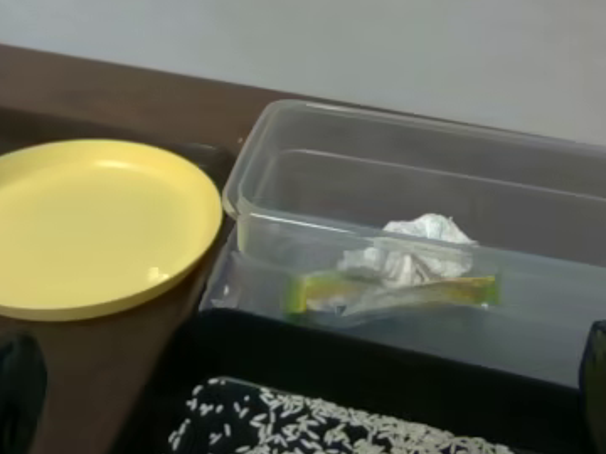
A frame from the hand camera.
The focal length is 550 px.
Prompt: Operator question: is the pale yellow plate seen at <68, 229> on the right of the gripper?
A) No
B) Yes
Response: A

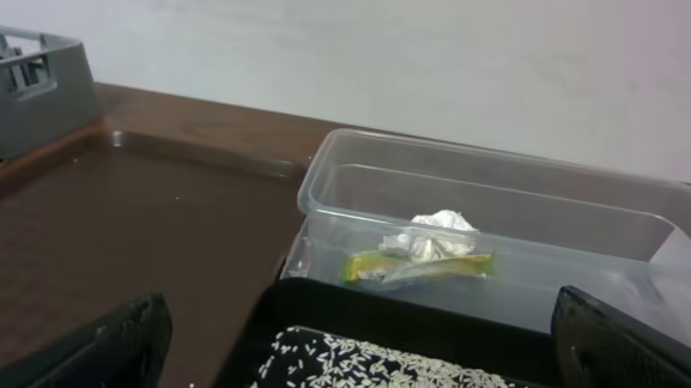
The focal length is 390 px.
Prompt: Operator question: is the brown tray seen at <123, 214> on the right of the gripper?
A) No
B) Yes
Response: A

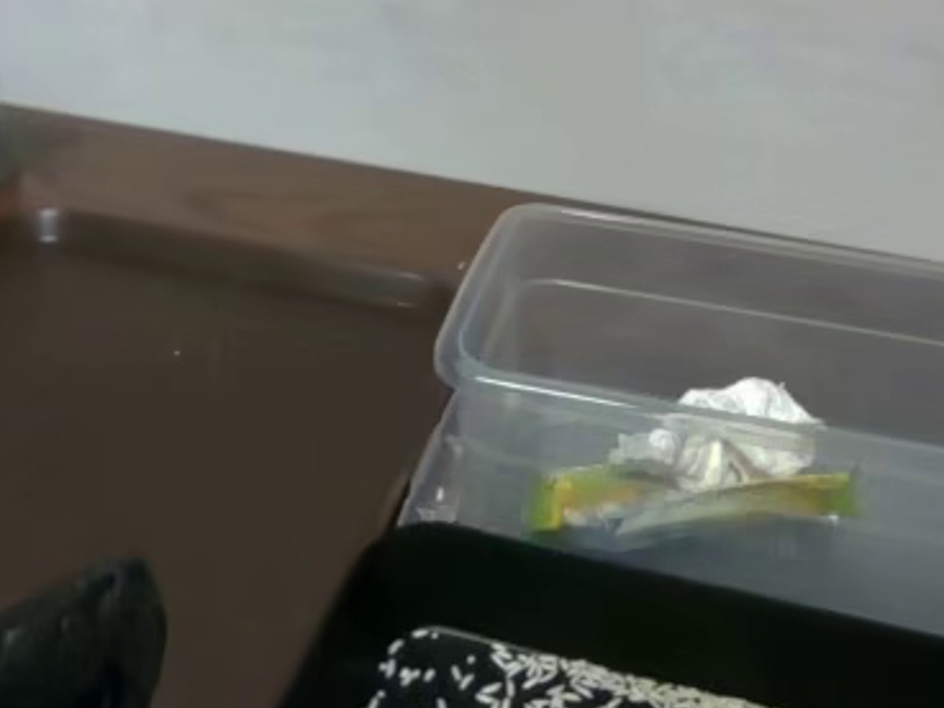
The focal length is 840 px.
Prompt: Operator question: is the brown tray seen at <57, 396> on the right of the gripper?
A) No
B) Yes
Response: A

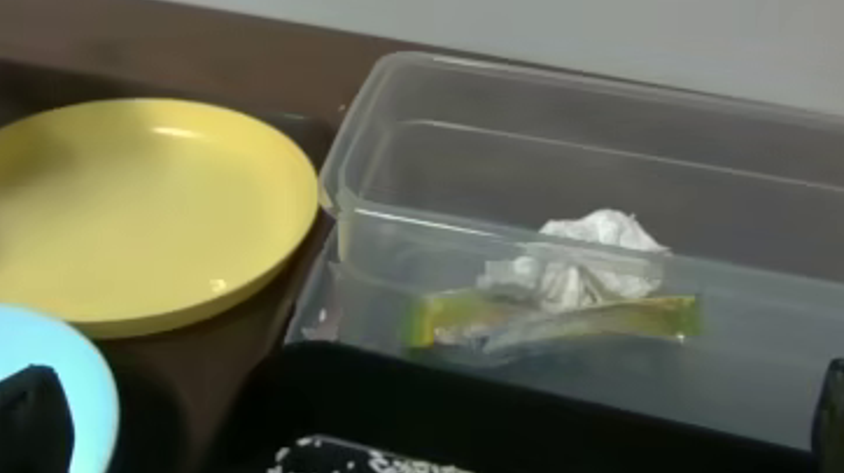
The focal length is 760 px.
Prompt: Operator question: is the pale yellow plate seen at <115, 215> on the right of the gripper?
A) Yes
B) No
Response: B

